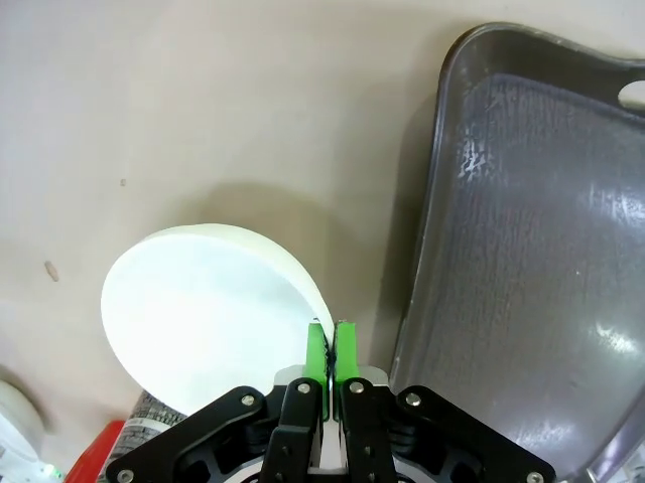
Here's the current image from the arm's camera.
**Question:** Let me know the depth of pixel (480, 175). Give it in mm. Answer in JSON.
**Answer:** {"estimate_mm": 160}

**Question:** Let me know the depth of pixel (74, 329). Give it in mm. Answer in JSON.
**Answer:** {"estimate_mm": 222}

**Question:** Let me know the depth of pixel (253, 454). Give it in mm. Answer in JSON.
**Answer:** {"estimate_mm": 94}

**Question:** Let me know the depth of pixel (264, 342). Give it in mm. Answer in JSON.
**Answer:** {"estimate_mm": 159}

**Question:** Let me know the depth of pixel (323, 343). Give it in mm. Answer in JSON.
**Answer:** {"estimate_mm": 128}

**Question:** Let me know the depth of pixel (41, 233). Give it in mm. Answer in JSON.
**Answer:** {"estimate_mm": 190}

